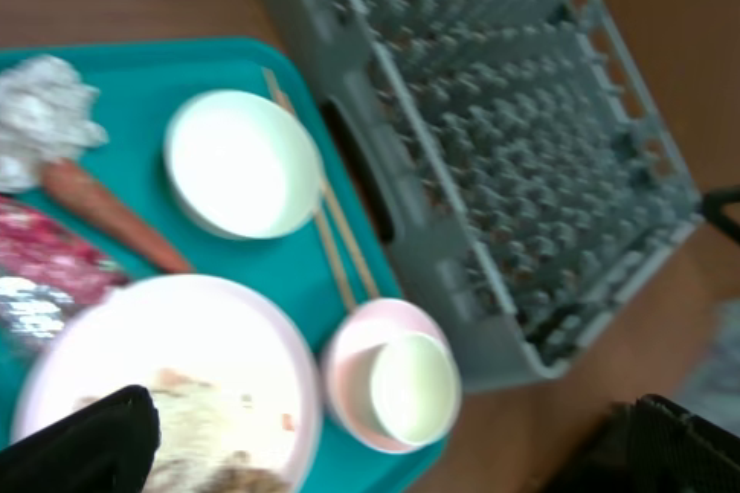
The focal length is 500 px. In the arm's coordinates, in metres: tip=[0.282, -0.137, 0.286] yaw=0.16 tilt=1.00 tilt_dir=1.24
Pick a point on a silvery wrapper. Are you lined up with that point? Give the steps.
Silvery wrapper: at (31, 272)
Going straight down, the gripper lands at: (118, 425)
Gap right in the image ≈ -0.065 m
Gap up in the image ≈ 0.084 m
Image right, in the arm's axes = (cos(yaw), sin(yaw)) = (cos(0.16), sin(0.16)) = (0.987, 0.159)
Image up, in the arm's axes = (-sin(yaw), cos(yaw)) = (-0.159, 0.987)
Move = gap right × image right + gap up × image up = -0.065 × (0.987, 0.159) + 0.084 × (-0.159, 0.987) = (-0.078, 0.073) m
New position = tip + move = (0.282, -0.137) + (-0.078, 0.073) = (0.204, -0.064) m
Length of the move = √((-0.078)² + 0.073²) = 0.107 m
Lined up (within 0.02 m)? 0.107 ≥ 0.02, so no
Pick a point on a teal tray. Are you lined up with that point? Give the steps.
Teal tray: at (145, 75)
Going straight down, the gripper lands at: (118, 425)
Gap right in the image ≈ -0.030 m (as if seen from straight overhead; perspective puts the point's pixel right of the landing spot)
Gap up in the image ≈ 0.263 m
Image right, in the arm's axes = (cos(yaw), sin(yaw)) = (cos(0.16), sin(0.16)) = (0.987, 0.159)
Image up, in the arm's axes = (-sin(yaw), cos(yaw)) = (-0.159, 0.987)
Move = gap right × image right + gap up × image up = -0.030 × (0.987, 0.159) + 0.263 × (-0.159, 0.987) = (-0.071, 0.255) m
New position = tip + move = (0.282, -0.137) + (-0.071, 0.255) = (0.211, 0.118) m
Length of the move = √((-0.071)² + 0.255²) = 0.265 m
Lined up (within 0.02 m)? 0.265 ≥ 0.02, so no
